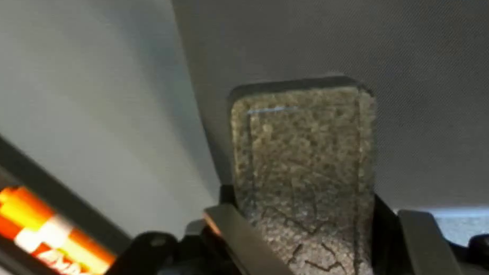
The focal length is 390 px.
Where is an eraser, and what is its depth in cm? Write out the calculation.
Position in the image: (304, 138)
Endpoints: (233, 186), (373, 186)
Size in pixels = 373 - 233 = 140 px
Real size: about 5.0 cm
Distance = focal length * real size / size in pixels = 390 * 5.0 / 140 = 13.9 cm
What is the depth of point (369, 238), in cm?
14.6
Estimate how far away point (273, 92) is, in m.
0.136
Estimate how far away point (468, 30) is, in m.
0.264
